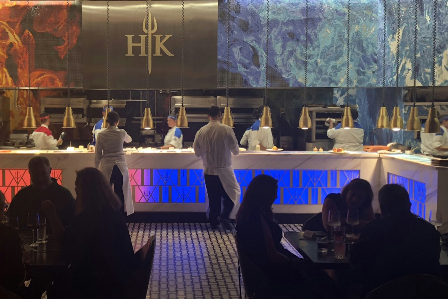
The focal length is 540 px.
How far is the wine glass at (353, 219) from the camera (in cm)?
434.8
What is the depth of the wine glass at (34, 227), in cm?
382.4
